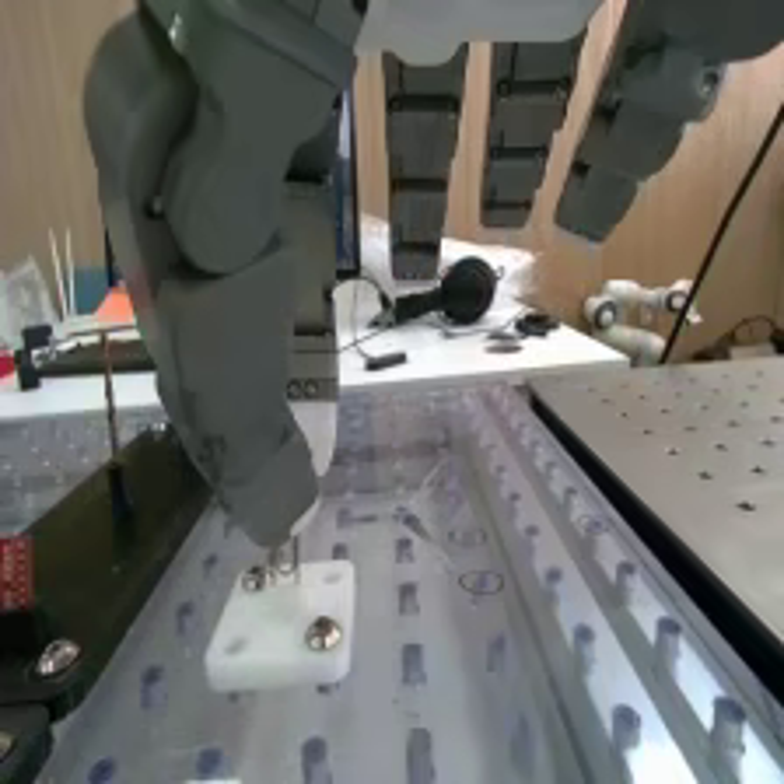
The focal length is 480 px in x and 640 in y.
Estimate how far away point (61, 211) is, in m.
2.589
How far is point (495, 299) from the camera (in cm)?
102.3
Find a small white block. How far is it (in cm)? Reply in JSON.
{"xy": [264, 656], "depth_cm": 13.1}
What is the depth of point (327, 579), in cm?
15.8
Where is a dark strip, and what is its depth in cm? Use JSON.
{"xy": [131, 561], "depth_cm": 17.2}
